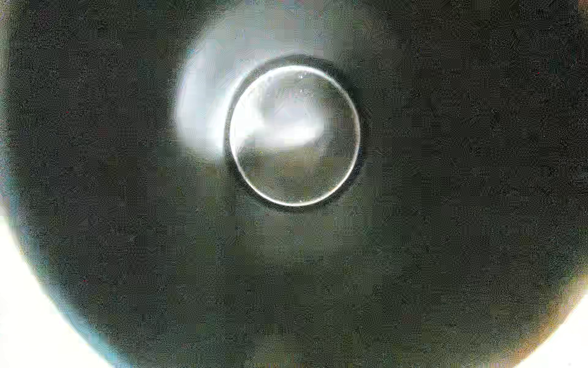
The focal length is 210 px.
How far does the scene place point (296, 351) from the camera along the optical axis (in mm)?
60

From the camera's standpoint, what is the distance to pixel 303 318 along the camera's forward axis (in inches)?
4.03

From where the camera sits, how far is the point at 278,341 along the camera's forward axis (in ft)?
0.21

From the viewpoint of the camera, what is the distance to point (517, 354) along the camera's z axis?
60 mm

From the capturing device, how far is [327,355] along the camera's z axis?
82 mm
